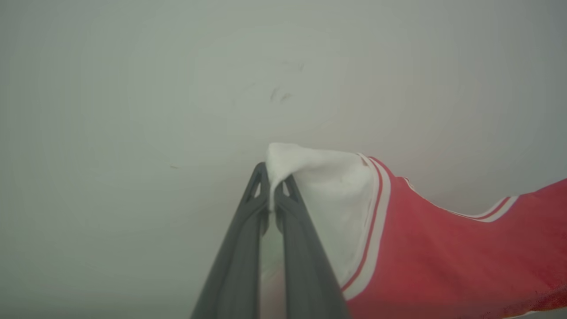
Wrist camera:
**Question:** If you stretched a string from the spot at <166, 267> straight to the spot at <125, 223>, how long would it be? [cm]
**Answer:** 8.8 cm

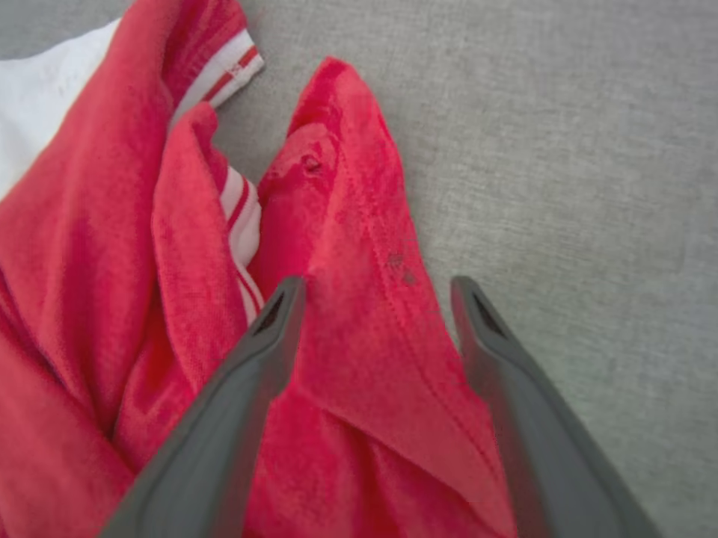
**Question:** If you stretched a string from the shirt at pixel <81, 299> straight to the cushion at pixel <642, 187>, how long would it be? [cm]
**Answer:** 18.4 cm

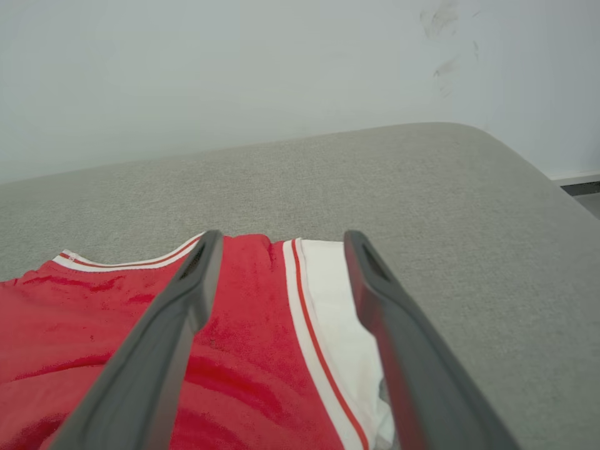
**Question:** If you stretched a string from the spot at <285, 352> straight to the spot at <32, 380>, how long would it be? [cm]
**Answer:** 15.0 cm

